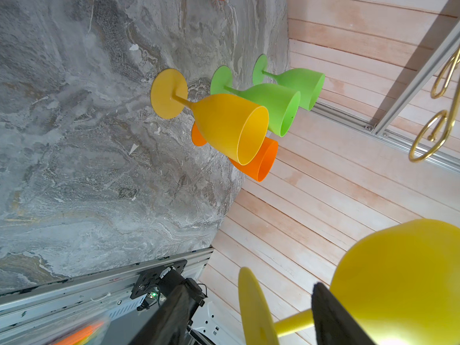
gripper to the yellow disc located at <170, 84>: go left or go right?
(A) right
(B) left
(B) left
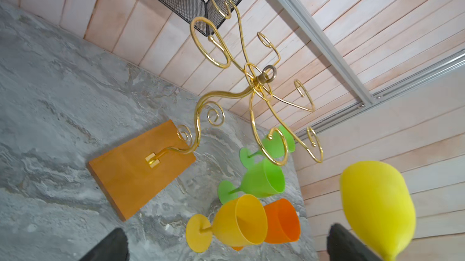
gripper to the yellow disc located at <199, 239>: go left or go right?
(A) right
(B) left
(B) left
